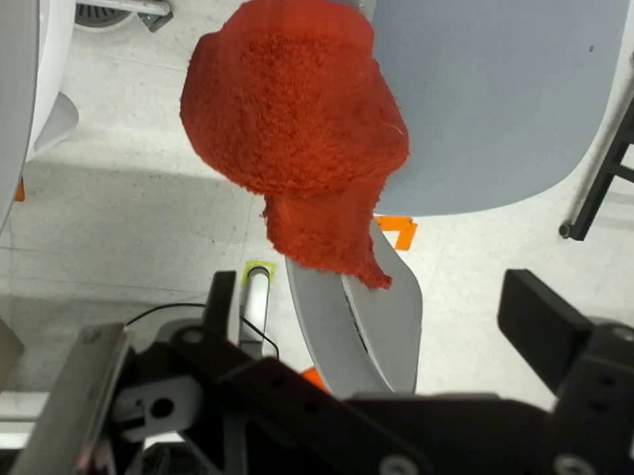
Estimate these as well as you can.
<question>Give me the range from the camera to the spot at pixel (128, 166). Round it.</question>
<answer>About 119 centimeters</answer>
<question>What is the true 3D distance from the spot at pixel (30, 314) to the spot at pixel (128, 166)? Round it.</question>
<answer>About 53 centimeters</answer>
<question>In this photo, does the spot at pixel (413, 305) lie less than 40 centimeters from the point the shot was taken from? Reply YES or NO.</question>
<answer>NO</answer>
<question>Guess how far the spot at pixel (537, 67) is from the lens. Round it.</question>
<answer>About 71 centimeters</answer>
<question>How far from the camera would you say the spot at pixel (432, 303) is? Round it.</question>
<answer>About 151 centimeters</answer>
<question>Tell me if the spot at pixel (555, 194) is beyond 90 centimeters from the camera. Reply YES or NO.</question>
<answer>YES</answer>
